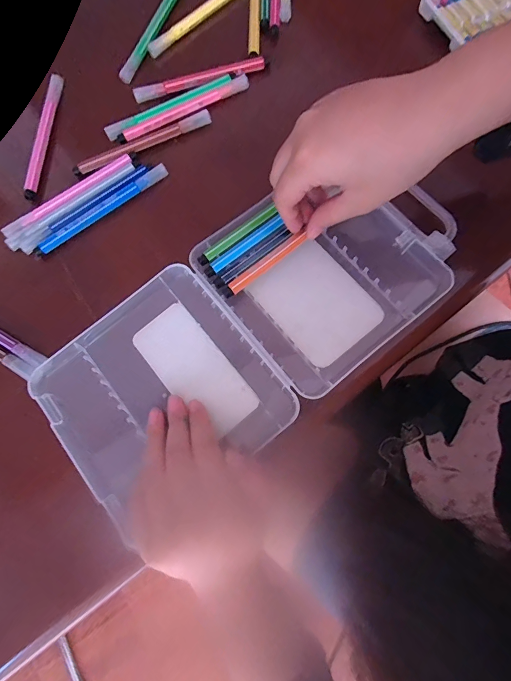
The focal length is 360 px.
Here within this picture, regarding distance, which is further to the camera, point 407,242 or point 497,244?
point 497,244

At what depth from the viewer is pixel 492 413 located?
222 millimetres

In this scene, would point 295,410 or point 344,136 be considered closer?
point 344,136

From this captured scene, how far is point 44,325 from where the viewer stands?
0.971 ft

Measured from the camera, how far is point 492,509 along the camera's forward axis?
0.193m

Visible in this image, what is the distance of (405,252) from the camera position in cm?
29.5

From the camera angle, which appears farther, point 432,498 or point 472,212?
point 472,212

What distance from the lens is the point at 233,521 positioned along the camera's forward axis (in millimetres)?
240

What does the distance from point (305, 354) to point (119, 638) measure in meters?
0.999

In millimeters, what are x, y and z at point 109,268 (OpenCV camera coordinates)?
(-125, -62, 306)

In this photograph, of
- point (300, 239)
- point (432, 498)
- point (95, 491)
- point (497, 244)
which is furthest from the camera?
point (497, 244)

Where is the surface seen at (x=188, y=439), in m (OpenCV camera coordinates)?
(-0.046, 0.068, 0.245)

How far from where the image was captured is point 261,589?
0.825 ft

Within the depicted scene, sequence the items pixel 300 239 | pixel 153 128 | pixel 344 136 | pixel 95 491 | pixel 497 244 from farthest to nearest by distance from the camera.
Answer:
pixel 497 244 → pixel 153 128 → pixel 300 239 → pixel 95 491 → pixel 344 136

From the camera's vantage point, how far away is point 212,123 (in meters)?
0.338

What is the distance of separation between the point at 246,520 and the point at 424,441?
14.6 cm

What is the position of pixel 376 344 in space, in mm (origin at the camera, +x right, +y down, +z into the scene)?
(96, 3, 282)

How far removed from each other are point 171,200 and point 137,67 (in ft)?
0.513

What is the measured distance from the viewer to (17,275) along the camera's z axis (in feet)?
1.022

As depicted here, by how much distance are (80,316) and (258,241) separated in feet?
0.526

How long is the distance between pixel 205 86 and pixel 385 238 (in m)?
0.226

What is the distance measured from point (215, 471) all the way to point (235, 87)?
13.57 inches

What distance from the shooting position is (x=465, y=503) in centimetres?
20.7
